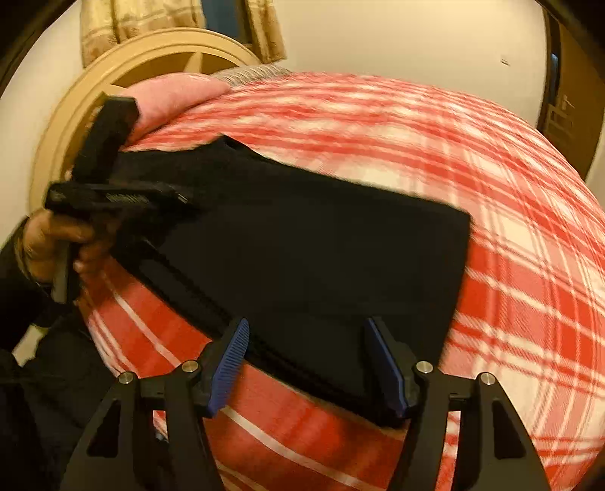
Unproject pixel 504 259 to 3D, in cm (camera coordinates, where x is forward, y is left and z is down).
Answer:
(14.7, -17.5, 0.0)

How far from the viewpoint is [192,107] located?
70.6 cm

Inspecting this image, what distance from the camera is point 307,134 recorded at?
1.143ft

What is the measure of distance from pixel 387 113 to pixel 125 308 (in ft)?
1.79

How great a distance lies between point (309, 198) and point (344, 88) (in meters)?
0.72

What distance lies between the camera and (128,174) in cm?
27.6

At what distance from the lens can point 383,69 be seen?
1.47m

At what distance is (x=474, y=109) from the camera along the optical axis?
54.2cm

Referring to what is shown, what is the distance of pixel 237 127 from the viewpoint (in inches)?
16.20

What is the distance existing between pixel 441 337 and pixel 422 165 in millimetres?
216

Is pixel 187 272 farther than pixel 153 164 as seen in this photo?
No

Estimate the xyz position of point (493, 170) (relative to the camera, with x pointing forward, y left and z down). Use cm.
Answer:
(24.4, -28.3, -13.4)

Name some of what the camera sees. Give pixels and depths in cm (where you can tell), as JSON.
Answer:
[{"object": "round wooden headboard", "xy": [125, 68]}, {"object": "pink pillow", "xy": [170, 98], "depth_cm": 57.6}, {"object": "pants", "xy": [303, 246], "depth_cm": 16.8}, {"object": "cover", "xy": [511, 227]}]

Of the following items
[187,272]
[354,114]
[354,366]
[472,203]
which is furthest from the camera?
[354,114]

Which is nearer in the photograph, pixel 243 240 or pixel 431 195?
pixel 243 240

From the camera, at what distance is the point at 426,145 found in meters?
0.29

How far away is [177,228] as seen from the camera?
0.651ft

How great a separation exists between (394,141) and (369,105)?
267mm
